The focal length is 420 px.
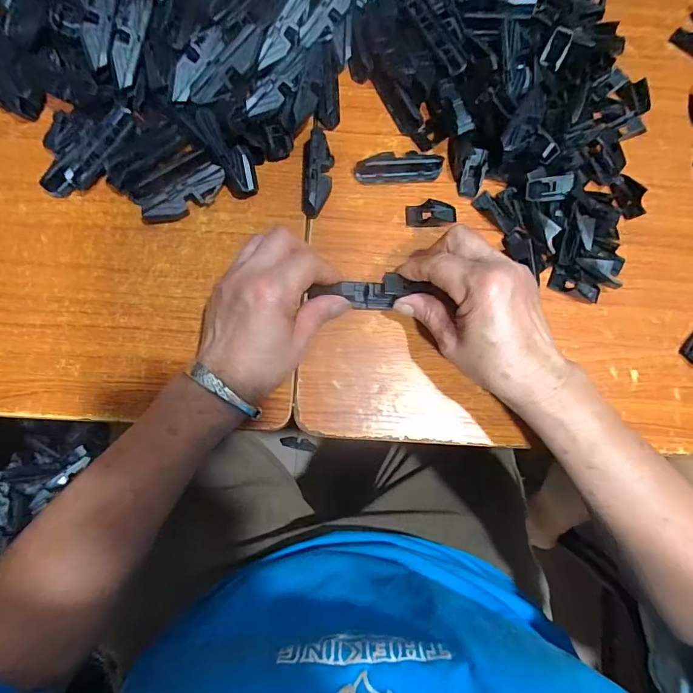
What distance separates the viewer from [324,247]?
0.353 meters

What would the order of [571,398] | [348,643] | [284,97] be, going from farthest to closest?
1. [284,97]
2. [571,398]
3. [348,643]

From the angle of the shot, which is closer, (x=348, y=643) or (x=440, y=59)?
(x=348, y=643)

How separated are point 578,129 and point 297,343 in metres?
0.315

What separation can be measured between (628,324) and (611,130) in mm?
179

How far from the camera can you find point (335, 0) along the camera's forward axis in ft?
1.144

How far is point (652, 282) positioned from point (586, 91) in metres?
0.179

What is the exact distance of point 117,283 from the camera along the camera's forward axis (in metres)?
0.343

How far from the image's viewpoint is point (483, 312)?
0.864 feet

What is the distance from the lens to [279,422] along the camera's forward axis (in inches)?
12.93

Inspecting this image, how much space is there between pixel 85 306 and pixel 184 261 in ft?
0.276

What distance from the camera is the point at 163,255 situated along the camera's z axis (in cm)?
34.8

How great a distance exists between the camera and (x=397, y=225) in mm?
361

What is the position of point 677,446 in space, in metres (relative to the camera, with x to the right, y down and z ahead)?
(0.268, 0.081, 0.344)

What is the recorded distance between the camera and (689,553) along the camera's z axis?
0.247m

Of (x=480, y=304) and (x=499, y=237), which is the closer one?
(x=480, y=304)

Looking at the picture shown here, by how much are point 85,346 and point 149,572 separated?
0.707 ft

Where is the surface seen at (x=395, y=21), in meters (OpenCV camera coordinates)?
(0.042, -0.282, 0.369)

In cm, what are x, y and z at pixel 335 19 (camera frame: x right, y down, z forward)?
(-0.9, -27.4, 35.6)

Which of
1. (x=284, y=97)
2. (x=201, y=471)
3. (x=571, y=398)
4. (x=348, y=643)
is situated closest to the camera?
(x=348, y=643)

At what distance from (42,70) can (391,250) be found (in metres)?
0.316

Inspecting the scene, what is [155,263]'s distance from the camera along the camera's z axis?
1.139 ft

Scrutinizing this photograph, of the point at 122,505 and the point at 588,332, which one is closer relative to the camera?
the point at 122,505
